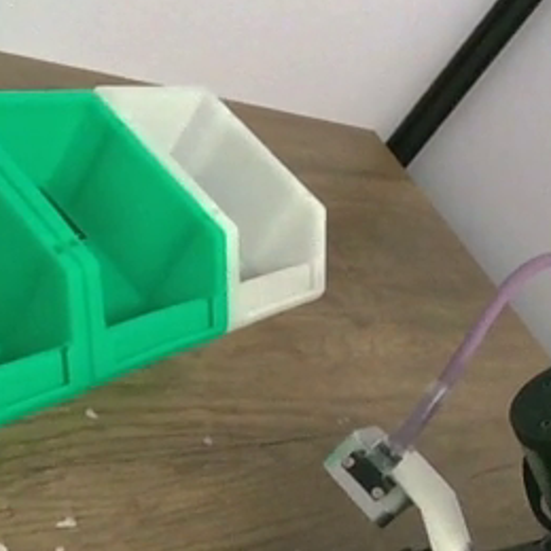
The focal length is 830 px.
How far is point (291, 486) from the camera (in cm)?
51.6
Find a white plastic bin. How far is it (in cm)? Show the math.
Location: (272, 217)
Opposite edges: (175, 87), (297, 304)
Size in pixels = sqrt((297 - 175)**2 + (304 - 87)**2) = 249 px
Physical size ~ 18.9 cm
Distance = focal length * physical size / size in pixels = 830 * 18.9 / 249 = 63.0 cm
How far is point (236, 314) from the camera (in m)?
0.542
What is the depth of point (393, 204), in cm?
87.4
